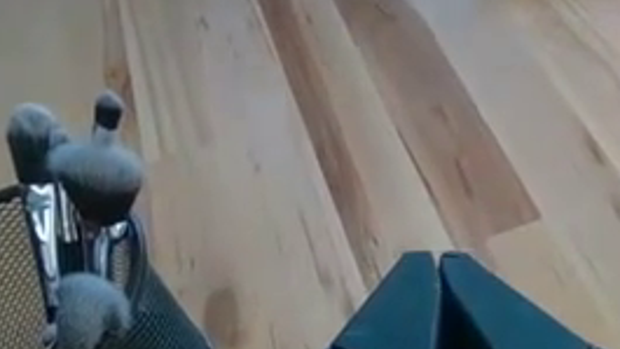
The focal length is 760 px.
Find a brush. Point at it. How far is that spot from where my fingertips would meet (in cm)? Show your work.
Where the fingertips would meet: pixel (450, 279), depth: about 10.9 cm
Brush: pixel (92, 324), depth: about 20.8 cm
Ahead = object depth - fingertip depth = 20.8 - 10.9 = 9.9 cm
Right of the fingertips: about -8.9 cm
Down from the fingertips: about 2.9 cm
Straight-line distance = sqrt(ahead^2 + right^2 + down^2) = sqrt(9.9^2 + (-8.9)^2 + 2.9^2) = 13.6 cm
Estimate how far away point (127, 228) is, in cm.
25.5
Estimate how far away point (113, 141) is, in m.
0.243
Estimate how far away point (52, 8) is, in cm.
51.5
